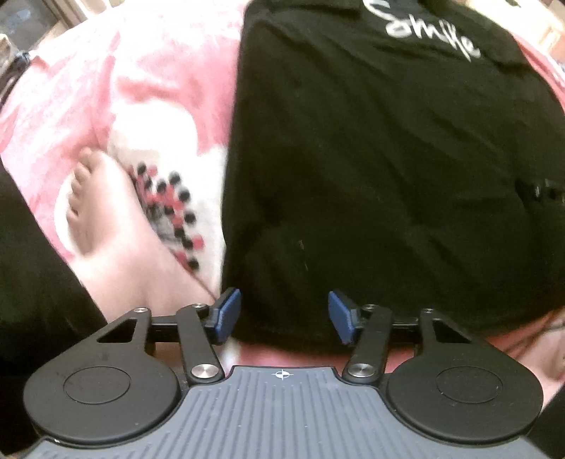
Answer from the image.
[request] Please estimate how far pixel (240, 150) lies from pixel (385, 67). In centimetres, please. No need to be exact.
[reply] about 19 centimetres
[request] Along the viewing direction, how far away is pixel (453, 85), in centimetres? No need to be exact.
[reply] about 23 centimetres
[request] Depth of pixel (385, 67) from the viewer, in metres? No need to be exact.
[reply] about 0.24 metres
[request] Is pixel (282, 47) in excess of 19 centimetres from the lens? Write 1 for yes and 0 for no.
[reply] 1
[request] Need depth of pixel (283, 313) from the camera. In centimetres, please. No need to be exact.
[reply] about 22 centimetres
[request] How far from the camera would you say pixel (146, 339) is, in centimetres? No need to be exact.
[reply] about 7 centimetres
